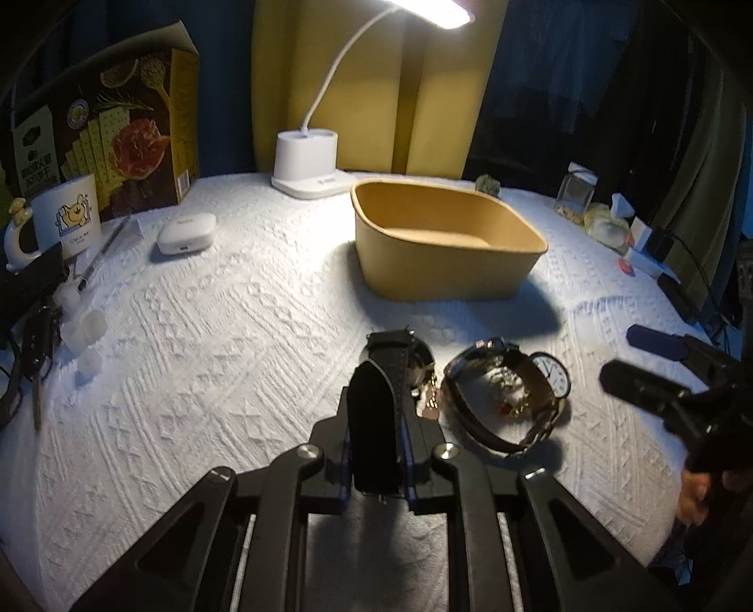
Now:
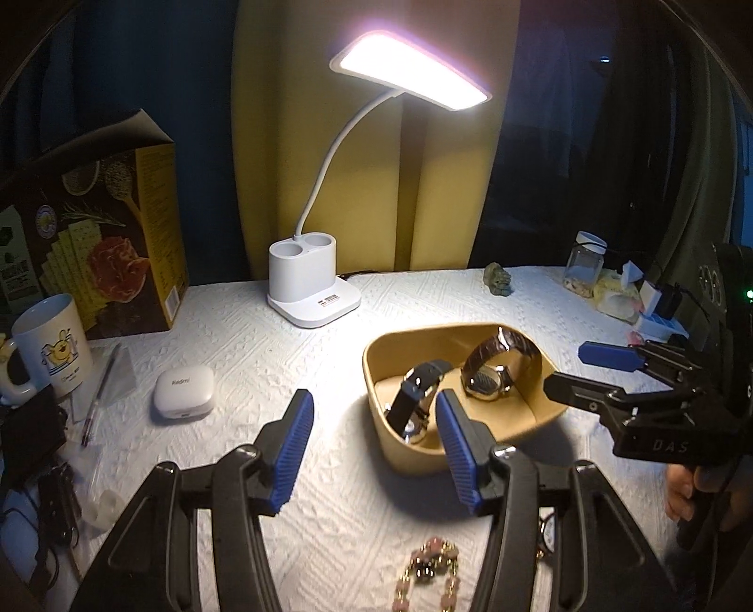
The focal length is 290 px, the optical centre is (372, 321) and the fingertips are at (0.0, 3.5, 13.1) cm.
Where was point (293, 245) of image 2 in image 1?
[299, 134]
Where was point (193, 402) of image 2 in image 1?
[194, 234]
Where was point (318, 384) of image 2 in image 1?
[310, 231]
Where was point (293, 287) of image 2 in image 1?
[296, 168]
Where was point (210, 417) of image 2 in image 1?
[206, 252]
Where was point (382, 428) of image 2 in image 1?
[364, 239]
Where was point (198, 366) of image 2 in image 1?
[203, 213]
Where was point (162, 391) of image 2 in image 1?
[166, 230]
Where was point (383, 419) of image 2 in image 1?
[367, 220]
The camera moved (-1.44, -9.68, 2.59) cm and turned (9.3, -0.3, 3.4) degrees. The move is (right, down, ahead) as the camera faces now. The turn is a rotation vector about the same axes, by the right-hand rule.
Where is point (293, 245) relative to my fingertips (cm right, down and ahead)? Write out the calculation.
In image 1: (299, 134)
Lens distortion: too large to triangulate
Estimated depth ≈ 32.9 cm
Right of the camera ≈ -9.4 cm
Down from the camera ≈ -9.1 cm
From the fingertips = (right, down, depth) − fingertips = (-9.4, -9.1, 32.9) − (0.0, 3.5, 13.1) = (-9.4, -12.6, 19.8) cm
Is that point where the fingertips would close? no
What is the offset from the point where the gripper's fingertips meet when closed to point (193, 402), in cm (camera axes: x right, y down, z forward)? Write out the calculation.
In image 1: (194, 234)
Lens distortion: too large to triangulate
Estimated depth ≈ 19.5 cm
Right of the camera ≈ -14.5 cm
Down from the camera ≈ 6.5 cm
From the fingertips = (right, down, depth) − fingertips = (-14.5, 6.5, 19.5) − (0.0, 3.5, 13.1) = (-14.5, 3.0, 6.4) cm
Is that point where the fingertips would close? no
